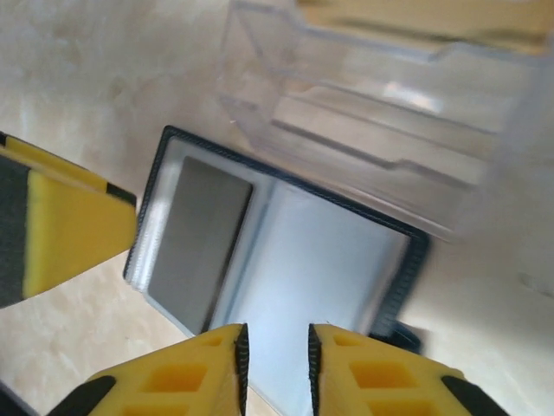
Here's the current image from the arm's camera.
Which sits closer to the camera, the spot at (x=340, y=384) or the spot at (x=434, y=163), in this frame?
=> The spot at (x=340, y=384).
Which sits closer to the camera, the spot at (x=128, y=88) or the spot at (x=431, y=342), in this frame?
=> The spot at (x=431, y=342).
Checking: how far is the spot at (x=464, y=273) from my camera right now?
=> About 13.2 cm.
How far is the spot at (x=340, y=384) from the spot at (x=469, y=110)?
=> About 11.8 cm.
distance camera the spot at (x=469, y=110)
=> About 13.1 cm.
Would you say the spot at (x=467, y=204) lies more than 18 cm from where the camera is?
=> Nope.
